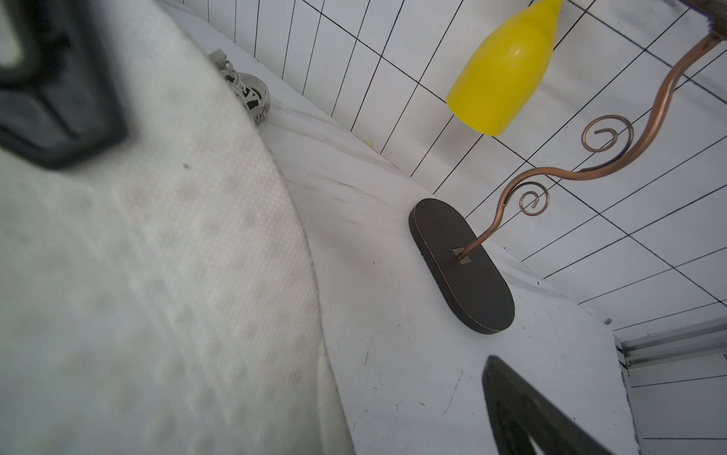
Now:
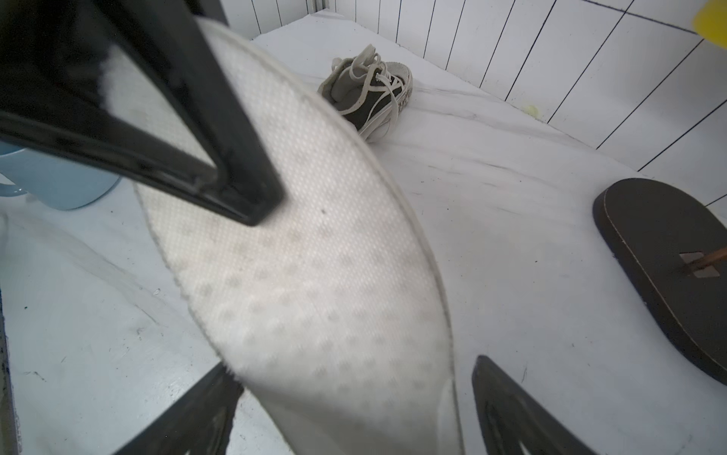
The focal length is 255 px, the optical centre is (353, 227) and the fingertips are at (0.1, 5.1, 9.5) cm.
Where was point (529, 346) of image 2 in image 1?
[370, 332]
